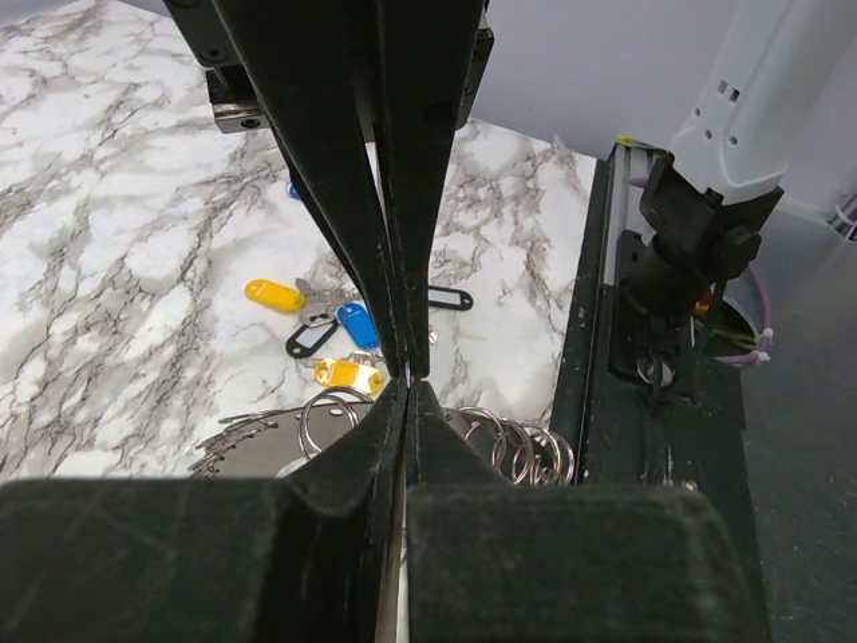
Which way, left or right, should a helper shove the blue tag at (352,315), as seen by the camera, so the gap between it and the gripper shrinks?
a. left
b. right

b

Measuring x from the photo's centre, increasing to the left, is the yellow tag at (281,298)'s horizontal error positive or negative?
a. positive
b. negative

a

